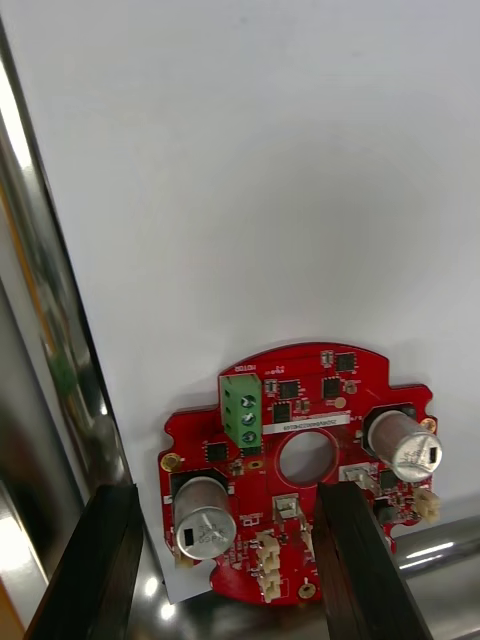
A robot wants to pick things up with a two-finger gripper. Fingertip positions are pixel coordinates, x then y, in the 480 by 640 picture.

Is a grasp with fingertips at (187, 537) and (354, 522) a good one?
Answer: No

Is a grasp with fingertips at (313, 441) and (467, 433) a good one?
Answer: Yes

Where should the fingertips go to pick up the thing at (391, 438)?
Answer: [[353, 484], [431, 388]]

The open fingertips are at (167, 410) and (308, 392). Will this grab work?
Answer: Yes

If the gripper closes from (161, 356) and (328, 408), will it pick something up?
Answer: No

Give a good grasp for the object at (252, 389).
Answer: [[185, 409], [292, 404]]

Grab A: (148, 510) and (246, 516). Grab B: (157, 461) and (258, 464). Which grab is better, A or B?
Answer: A

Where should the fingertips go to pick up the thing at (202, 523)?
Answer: [[103, 460], [286, 547]]

